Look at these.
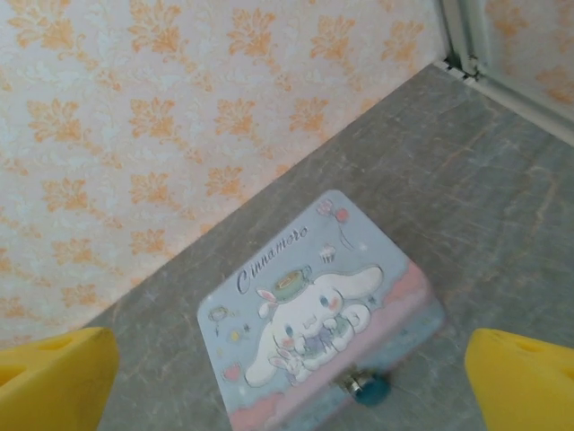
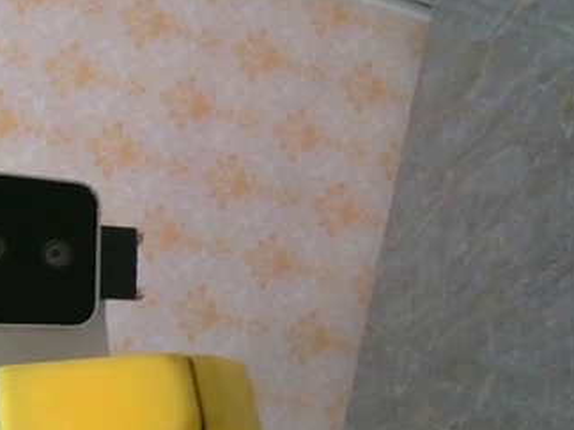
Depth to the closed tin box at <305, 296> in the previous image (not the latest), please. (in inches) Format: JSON {"answer_in": 10.7}
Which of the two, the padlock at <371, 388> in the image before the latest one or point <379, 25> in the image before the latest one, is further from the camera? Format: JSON {"answer": "point <379, 25> in the image before the latest one"}
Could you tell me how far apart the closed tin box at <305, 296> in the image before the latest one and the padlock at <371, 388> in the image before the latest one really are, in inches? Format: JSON {"answer_in": 3.3}
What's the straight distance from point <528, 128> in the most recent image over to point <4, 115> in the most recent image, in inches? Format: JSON {"answer_in": 19.8}
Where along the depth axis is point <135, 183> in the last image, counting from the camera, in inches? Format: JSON {"answer_in": 28.3}
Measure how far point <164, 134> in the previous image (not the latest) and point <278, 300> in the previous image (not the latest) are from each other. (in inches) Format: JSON {"answer_in": 9.6}
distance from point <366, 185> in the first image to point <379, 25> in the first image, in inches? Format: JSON {"answer_in": 7.4}
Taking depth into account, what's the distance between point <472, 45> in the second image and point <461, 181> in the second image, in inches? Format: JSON {"answer_in": 5.2}
